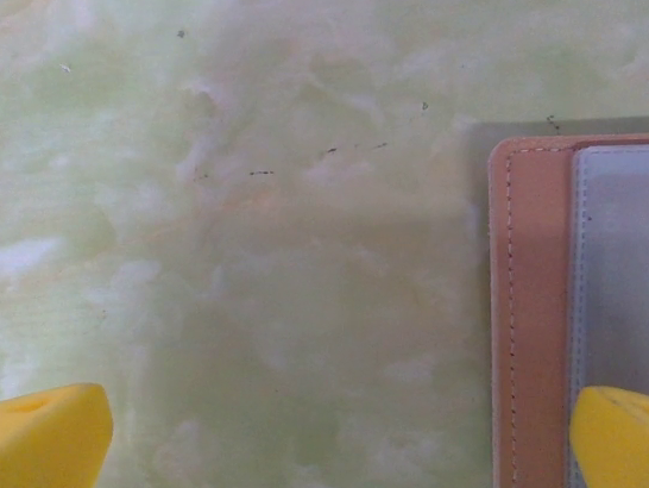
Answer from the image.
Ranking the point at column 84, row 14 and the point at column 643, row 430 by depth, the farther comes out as the point at column 84, row 14.
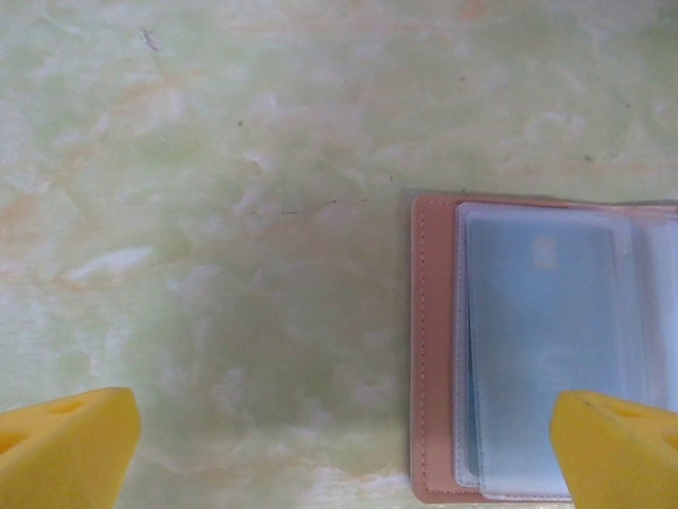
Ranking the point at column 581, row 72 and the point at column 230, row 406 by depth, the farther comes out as the point at column 581, row 72.
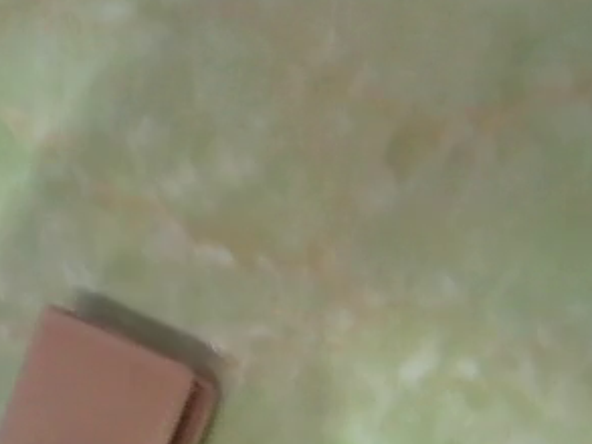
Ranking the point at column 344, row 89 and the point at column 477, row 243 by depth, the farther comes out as the point at column 344, row 89.
